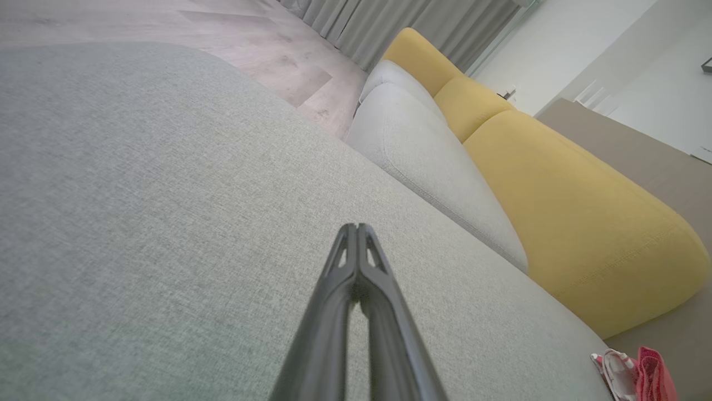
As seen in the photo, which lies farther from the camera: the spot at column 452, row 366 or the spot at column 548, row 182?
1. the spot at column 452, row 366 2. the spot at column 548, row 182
2.
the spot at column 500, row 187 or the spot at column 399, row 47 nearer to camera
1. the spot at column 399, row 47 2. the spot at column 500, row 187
2.
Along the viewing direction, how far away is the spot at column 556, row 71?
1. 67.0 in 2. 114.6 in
1.
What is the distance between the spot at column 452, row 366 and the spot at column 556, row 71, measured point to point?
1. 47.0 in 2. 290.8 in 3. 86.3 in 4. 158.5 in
3.
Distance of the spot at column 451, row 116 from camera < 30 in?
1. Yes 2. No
2.
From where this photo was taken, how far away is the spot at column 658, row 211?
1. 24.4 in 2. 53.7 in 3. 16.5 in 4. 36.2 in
1.
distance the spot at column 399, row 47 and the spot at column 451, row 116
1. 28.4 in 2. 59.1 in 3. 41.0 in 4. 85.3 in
3.
